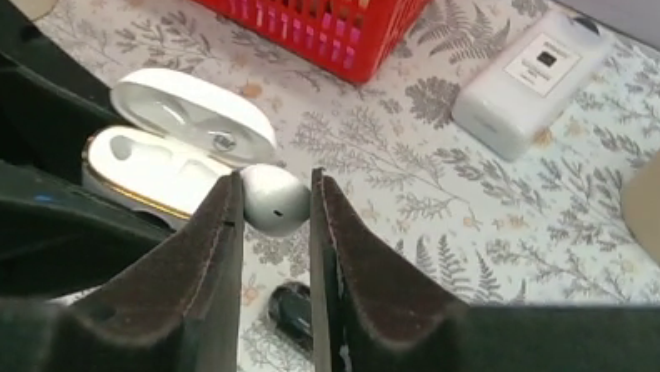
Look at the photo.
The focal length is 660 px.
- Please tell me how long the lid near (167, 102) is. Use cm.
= 5.0
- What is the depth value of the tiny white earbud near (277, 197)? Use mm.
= 148
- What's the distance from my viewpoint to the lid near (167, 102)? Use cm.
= 19.6
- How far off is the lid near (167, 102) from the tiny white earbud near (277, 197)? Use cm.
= 6.2
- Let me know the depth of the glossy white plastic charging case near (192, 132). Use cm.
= 20.2
